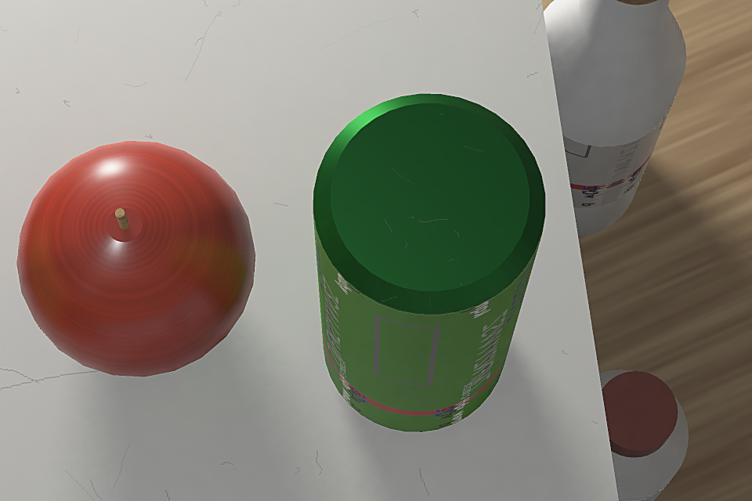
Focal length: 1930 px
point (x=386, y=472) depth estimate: 55 centimetres
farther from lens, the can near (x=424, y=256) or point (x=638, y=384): Point (x=638, y=384)
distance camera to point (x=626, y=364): 85 centimetres
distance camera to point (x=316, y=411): 56 centimetres
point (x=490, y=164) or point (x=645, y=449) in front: Point (x=490, y=164)
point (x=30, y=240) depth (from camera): 52 centimetres
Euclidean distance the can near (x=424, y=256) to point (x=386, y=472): 14 centimetres
